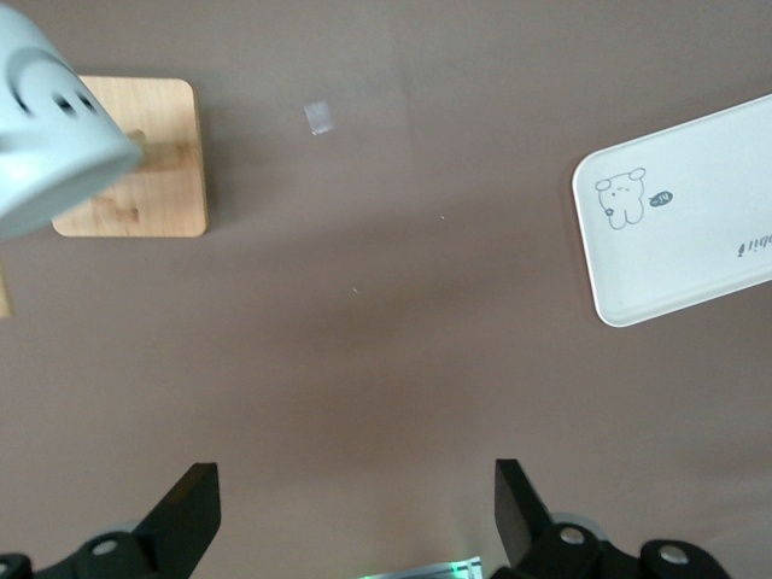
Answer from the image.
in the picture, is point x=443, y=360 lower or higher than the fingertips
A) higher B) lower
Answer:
A) higher
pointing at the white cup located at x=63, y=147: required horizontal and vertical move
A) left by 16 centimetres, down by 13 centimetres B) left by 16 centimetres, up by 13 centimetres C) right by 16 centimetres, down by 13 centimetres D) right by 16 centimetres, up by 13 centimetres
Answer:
B) left by 16 centimetres, up by 13 centimetres
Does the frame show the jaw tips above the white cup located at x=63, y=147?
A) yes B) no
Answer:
B) no
